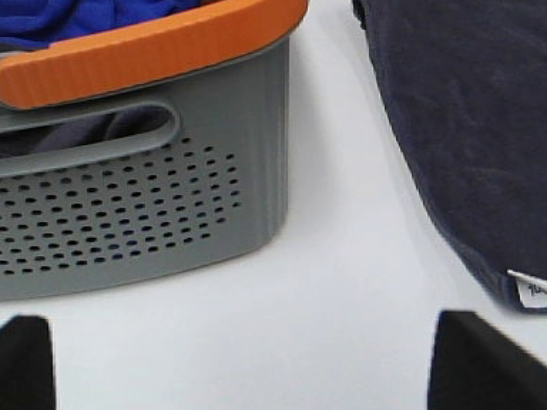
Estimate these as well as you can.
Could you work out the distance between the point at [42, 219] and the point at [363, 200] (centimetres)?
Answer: 21.0cm.
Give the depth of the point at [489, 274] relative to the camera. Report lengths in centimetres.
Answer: 41.0cm.
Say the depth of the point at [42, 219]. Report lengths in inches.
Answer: 14.3in.
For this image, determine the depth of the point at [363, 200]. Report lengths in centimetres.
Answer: 47.0cm.
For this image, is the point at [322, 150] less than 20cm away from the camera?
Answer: No.
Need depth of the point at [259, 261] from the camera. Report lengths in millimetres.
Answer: 443mm.
